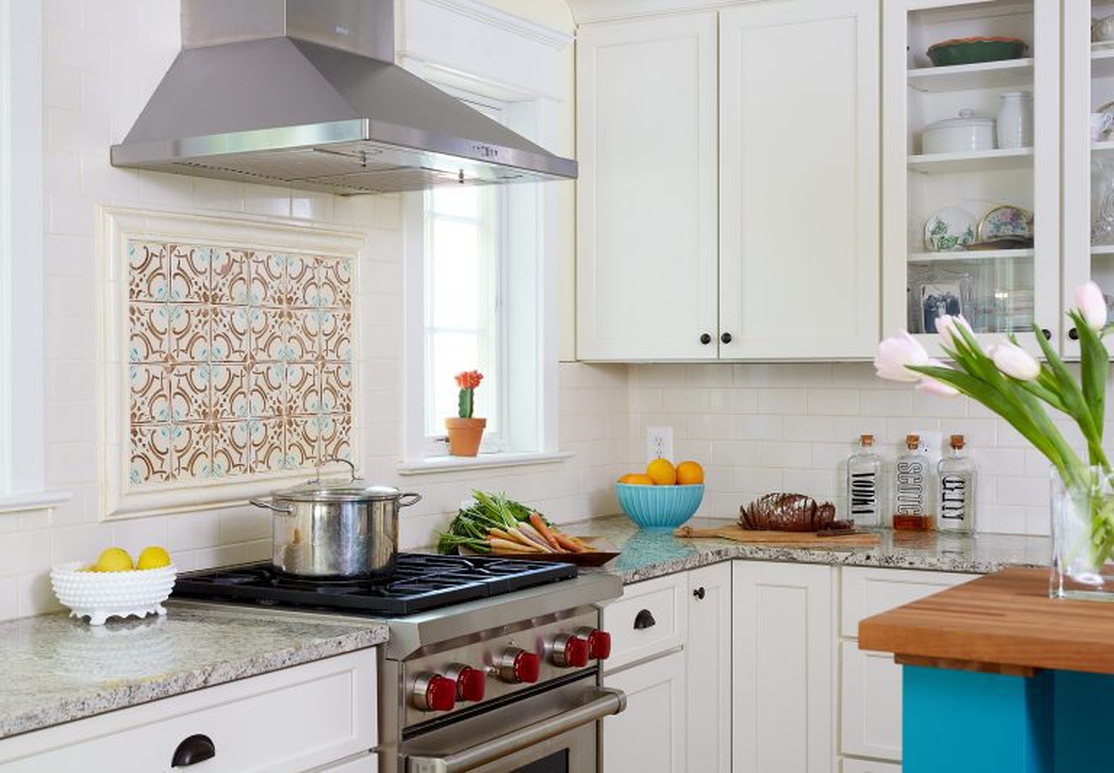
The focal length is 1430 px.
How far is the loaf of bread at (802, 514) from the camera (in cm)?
403.9
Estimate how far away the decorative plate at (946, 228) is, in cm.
392.8
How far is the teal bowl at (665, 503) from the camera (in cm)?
419.9
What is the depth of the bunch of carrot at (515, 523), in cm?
348.0
